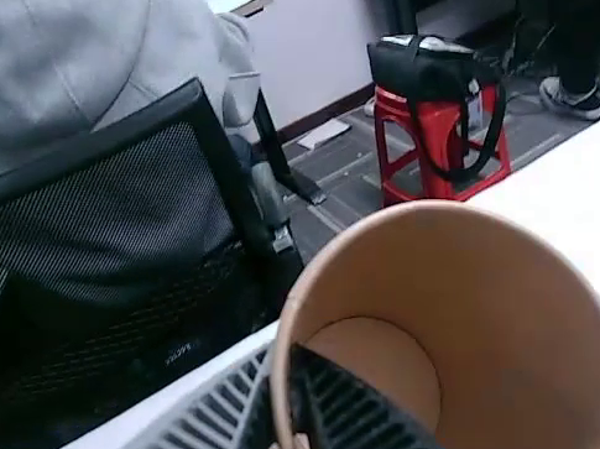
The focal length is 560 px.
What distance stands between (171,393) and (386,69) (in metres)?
1.12

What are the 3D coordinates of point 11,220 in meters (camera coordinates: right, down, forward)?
(-0.313, -0.004, 0.616)

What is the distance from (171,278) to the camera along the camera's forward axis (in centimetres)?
77.8

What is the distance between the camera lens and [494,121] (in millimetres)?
1428

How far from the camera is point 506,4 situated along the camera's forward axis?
2195mm

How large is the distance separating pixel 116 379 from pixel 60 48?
451 millimetres

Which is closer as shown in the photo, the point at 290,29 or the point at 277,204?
the point at 277,204

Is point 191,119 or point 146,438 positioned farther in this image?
point 191,119

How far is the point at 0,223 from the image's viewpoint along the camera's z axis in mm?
611

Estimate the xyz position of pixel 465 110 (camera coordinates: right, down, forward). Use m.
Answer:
(0.404, -0.277, 1.381)

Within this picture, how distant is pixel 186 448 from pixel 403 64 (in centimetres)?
135.6

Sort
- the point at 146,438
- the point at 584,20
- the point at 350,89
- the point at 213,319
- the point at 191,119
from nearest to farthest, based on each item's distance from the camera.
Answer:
the point at 146,438 < the point at 191,119 < the point at 213,319 < the point at 584,20 < the point at 350,89

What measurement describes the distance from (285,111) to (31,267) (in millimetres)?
1468

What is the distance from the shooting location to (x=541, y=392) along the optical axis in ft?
0.48

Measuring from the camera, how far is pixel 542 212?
516mm

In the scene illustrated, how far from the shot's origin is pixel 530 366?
0.489ft

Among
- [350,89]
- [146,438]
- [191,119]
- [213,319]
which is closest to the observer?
[146,438]

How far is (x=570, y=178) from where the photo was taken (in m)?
0.54

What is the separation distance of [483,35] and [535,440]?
2.31 metres

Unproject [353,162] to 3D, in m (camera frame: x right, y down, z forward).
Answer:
(0.174, -0.202, 1.841)

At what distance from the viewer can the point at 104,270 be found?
700 mm

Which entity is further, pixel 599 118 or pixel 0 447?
pixel 599 118

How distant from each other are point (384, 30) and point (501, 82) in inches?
28.65
